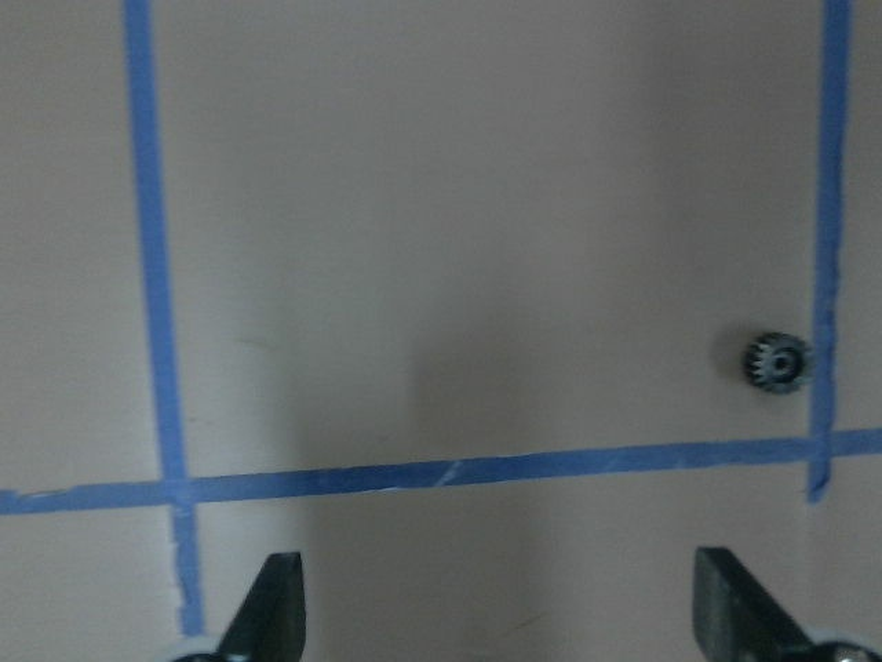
Question: Give the distance from the end effector fingertips to the small black bearing gear at pixel <779, 362>. Roughly is fine. Answer in a sentence.
Answer: I estimate 0.14 m.

